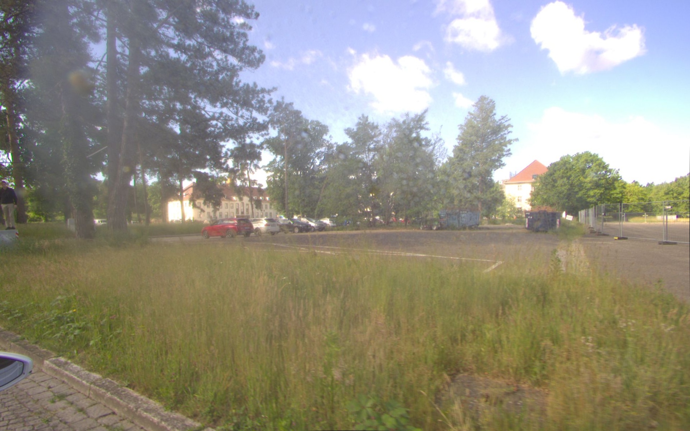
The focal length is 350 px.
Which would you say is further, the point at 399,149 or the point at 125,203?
the point at 399,149

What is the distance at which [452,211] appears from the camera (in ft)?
103

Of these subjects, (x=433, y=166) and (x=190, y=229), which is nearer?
(x=433, y=166)

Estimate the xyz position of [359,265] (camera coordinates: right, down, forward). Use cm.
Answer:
(22, 67, 573)

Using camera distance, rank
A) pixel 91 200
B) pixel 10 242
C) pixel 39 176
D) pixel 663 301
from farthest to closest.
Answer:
pixel 39 176
pixel 91 200
pixel 10 242
pixel 663 301

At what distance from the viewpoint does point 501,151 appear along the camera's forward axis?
79633 mm

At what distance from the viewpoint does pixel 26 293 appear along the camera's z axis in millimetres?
5769

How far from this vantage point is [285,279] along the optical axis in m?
5.77

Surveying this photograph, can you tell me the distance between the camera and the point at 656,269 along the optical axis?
9714mm

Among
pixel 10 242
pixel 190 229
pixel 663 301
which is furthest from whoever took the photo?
pixel 190 229

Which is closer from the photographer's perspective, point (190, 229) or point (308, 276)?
point (308, 276)

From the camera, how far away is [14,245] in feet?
38.5

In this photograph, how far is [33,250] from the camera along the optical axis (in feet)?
38.8

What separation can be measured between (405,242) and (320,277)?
12.6m

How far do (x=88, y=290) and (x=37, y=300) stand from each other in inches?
47.9

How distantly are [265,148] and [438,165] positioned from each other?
19403mm

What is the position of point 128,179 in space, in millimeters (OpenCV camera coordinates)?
(-9880, -1878, 16059)

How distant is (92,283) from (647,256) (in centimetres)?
1603

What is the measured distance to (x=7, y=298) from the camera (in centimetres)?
569

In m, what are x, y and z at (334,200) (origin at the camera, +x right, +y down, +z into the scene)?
(-1.09, -2.11, 36.34)

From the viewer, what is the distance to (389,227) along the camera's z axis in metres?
32.7

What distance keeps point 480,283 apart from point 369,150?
3105 cm

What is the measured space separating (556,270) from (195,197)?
137 feet
